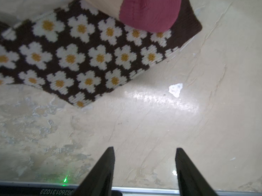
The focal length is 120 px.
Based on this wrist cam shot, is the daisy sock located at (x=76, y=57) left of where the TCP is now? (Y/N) Y
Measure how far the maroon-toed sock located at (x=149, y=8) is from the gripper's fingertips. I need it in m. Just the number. 0.11
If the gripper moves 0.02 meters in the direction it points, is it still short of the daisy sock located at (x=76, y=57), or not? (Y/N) Y
